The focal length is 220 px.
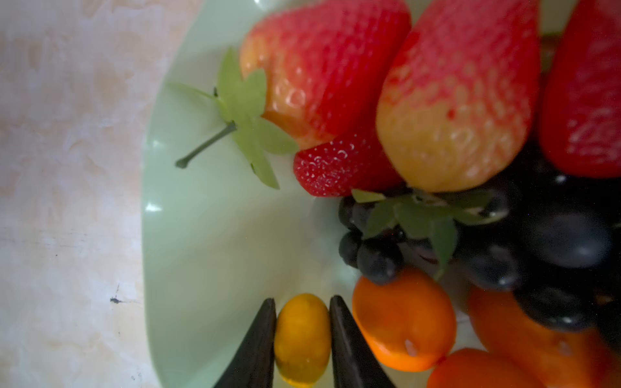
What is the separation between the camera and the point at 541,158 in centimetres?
6.2

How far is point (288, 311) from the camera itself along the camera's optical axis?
0.080 metres

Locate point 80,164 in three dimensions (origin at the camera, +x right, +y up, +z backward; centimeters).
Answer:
(-16.5, 1.4, -16.3)

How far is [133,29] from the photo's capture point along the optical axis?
143 mm

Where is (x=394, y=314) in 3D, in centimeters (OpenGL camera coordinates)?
(3.7, -4.9, -8.7)

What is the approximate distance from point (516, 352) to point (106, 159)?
244mm

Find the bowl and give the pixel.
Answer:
(201, 235)

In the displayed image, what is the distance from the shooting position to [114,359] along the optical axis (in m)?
0.172

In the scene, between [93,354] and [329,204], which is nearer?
[329,204]

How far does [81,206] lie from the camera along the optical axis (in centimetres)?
16.6

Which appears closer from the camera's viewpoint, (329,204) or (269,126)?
(269,126)

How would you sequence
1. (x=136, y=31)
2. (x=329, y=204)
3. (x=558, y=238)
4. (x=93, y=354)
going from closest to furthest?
(x=558, y=238) < (x=329, y=204) < (x=136, y=31) < (x=93, y=354)

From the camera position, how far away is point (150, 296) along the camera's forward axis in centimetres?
7.5

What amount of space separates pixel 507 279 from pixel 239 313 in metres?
0.096

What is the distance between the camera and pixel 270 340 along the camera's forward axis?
7.6 centimetres

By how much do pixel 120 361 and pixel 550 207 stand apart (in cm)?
26.8

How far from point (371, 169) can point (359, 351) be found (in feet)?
0.183

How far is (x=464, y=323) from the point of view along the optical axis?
109 millimetres
